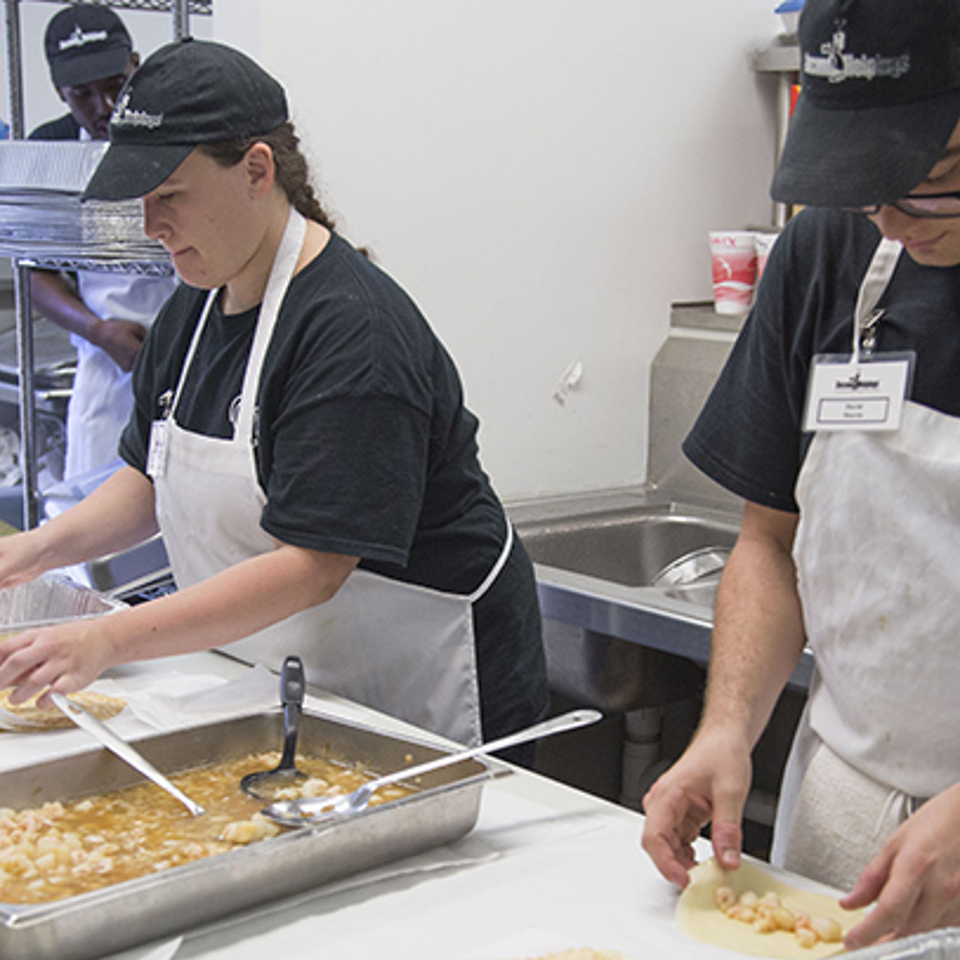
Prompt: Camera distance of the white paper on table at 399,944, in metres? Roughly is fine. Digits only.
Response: 1.7

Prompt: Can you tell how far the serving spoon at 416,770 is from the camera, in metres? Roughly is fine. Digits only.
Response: 1.9

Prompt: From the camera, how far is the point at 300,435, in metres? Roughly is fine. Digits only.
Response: 2.2

